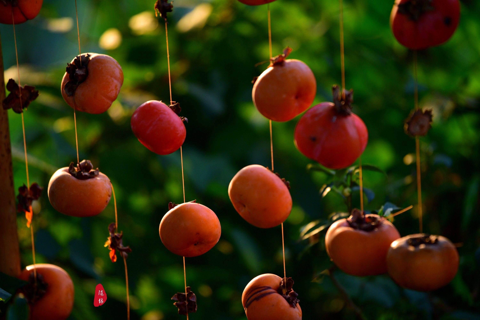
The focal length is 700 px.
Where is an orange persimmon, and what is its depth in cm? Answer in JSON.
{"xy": [260, 196], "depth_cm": 62.1}
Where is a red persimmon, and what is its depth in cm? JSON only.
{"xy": [332, 133], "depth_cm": 61.9}
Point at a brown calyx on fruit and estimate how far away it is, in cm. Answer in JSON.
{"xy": [77, 73], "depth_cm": 61.1}
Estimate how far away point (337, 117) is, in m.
0.62
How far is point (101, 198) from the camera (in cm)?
63.6
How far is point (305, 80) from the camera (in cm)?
61.8
